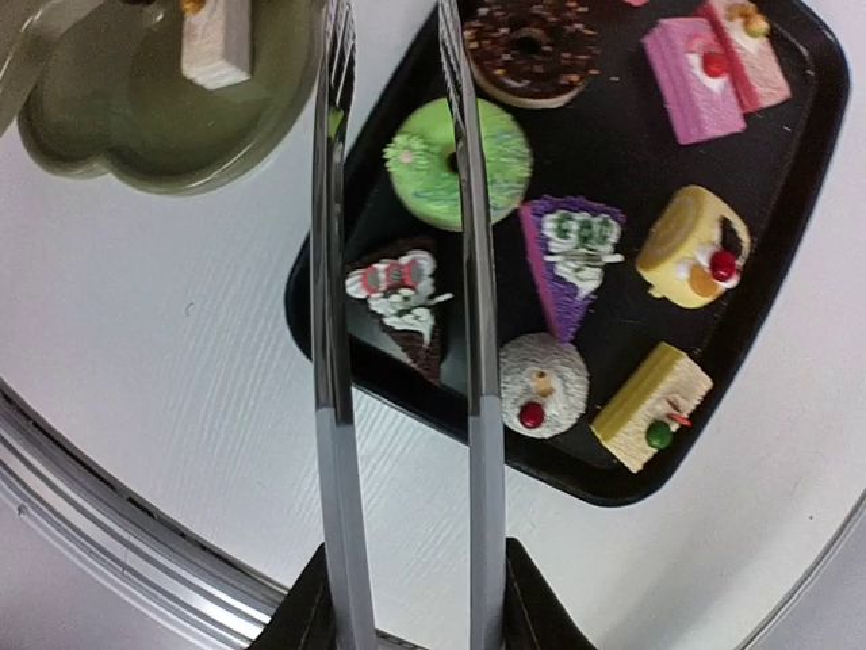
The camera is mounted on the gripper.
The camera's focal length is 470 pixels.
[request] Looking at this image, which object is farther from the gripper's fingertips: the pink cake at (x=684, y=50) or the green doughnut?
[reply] pink cake
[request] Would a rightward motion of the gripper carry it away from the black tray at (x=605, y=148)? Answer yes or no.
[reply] No
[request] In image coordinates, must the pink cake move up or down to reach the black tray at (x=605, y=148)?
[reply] down
